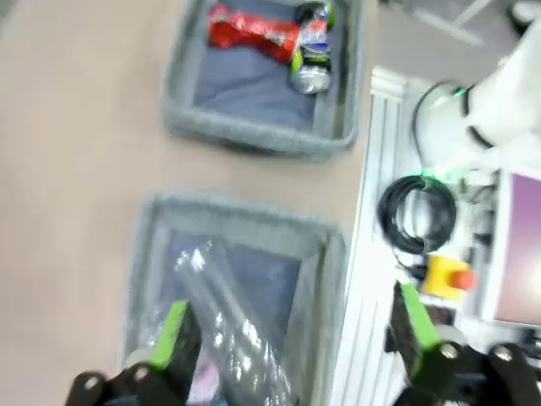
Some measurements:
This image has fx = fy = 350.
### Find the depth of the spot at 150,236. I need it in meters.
The range from the camera to the spot at 150,236 is 0.353 m.

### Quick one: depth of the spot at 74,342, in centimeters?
The spot at 74,342 has a depth from the camera of 36.9 cm.

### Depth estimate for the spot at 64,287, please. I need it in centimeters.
In this image, the depth of the spot at 64,287 is roughly 37.7 cm.

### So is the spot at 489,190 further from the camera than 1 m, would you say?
No

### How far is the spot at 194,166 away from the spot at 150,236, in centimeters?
The distance of the spot at 194,166 from the spot at 150,236 is about 11.5 cm.

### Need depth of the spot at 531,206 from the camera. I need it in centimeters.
The range from the camera to the spot at 531,206 is 60.9 cm.

